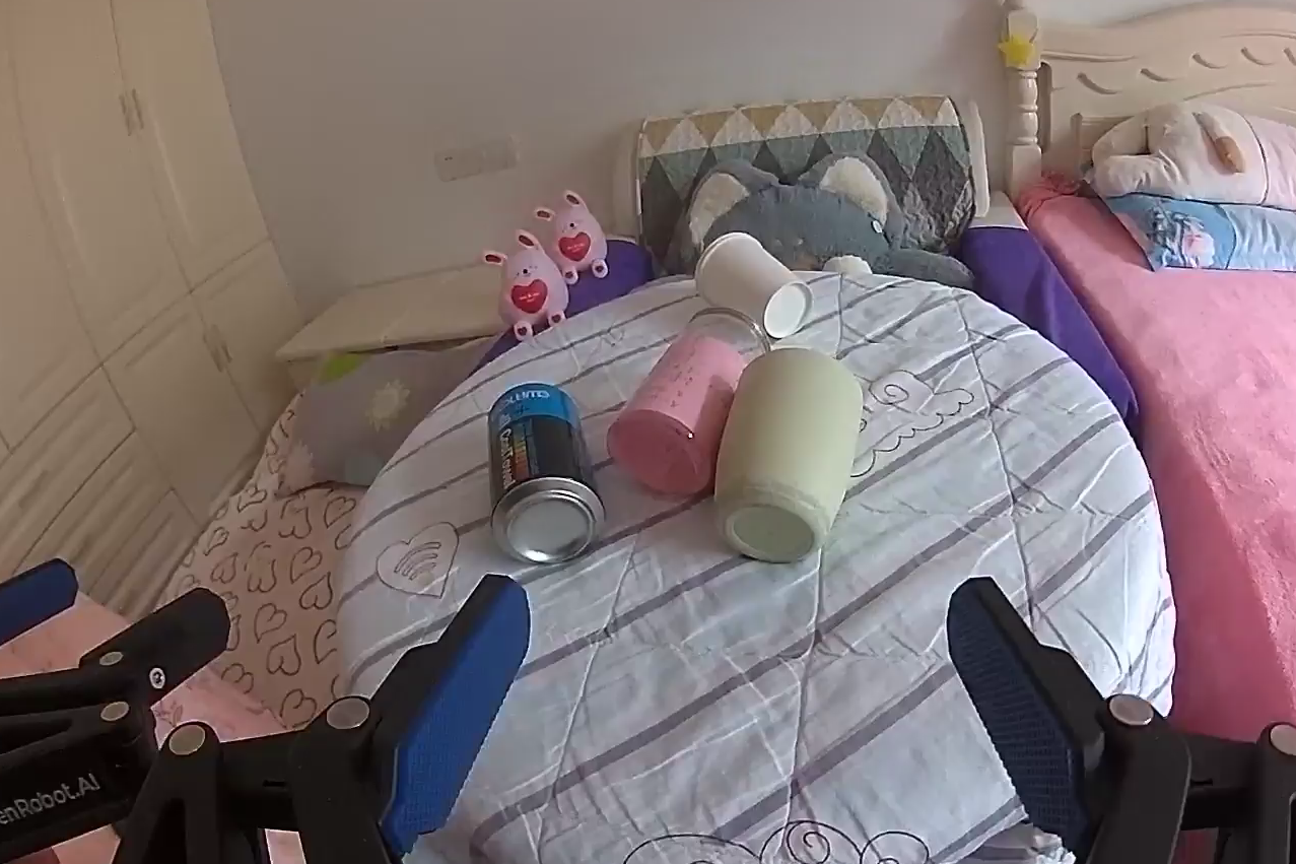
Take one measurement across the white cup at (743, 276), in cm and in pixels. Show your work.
Physical span ≈ 10.8 cm
Opposite edges: (702, 253), (807, 313)
Span in pixels = sqrt((807 - 702)^2 + (313 - 253)^2) = 121 px
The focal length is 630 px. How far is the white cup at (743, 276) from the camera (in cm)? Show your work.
Distance from the camera = focal length * physical span / span in pixels = 630 * 10.8 / 121 = 56.2 cm
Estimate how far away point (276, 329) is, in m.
1.70
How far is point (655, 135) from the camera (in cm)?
119.0
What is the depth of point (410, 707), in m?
0.07
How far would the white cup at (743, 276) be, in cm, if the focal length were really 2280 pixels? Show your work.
Distance from the camera = focal length * physical span / span in pixels = 2280 * 10.8 / 121 = 203.5 cm
